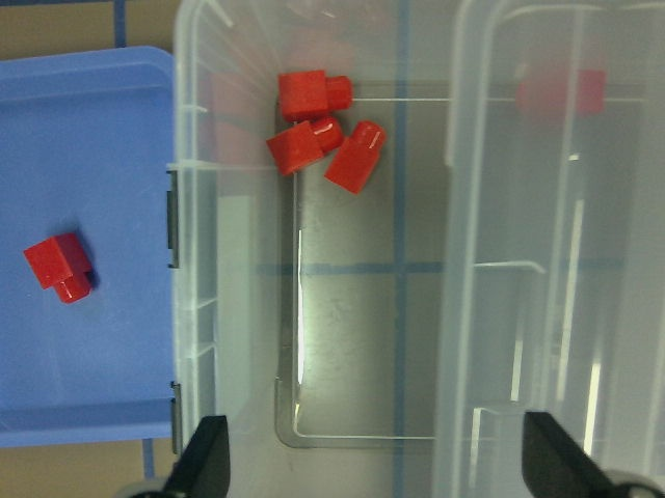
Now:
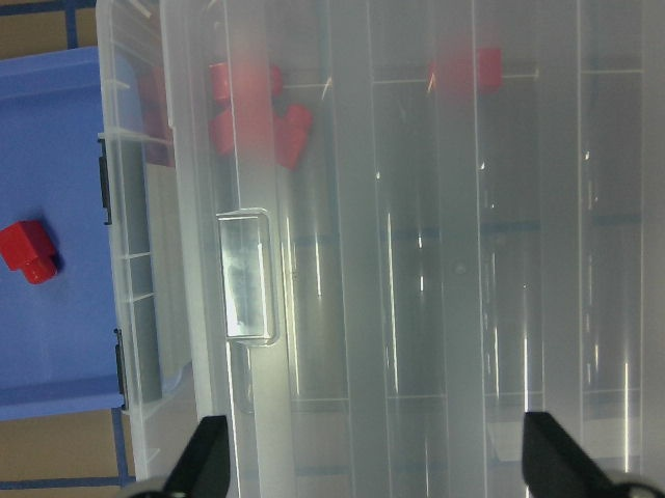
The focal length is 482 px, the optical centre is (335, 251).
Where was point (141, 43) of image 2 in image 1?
[220, 58]
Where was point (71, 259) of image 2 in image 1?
[106, 276]
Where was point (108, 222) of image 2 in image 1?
[174, 265]
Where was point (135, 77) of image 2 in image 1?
[213, 98]
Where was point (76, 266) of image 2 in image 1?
[112, 282]
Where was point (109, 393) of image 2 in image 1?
[142, 424]
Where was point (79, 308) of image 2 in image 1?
[113, 329]
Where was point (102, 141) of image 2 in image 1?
[173, 173]
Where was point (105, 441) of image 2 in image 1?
[133, 471]
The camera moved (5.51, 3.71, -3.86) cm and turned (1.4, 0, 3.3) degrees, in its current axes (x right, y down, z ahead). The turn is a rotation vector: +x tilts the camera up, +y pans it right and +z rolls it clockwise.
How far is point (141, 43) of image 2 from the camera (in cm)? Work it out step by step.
Match in image 1: (220, 58)
Lens distortion: small
Corrected for the turn = (220, 58) rotated by (-1.4, 0, -3.3) degrees = (211, 78)
Shift in x = 211 - 141 = 70 px
Pixels from centre = 211 - 335 = -124 px
Depth = (focal length · move right - pixels from centre · move ahead) / shift = (482 · 5.51 - (-124) · (-3.86)) / 70 = (2655.82 - 478.64) / 70 = 2177.18 / 70 = 31.1 cm
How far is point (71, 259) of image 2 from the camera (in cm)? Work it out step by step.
Match in image 1: (106, 276)
Lens distortion: small
Corrected for the turn = (106, 276) rotated by (-1.4, 0, -3.3) degrees = (108, 301)
Shift in y = 301 - 259 = 42 px
Pixels from centre = 301 - 251 = 50 px
Depth = (focal length · move down - pixels from centre · move ahead) / shift = (482 · 3.71 - 50 · (-3.86)) / 42 = (1788.22 - (-193)) / 42 = 1981.22 / 42 = 47.2 cm
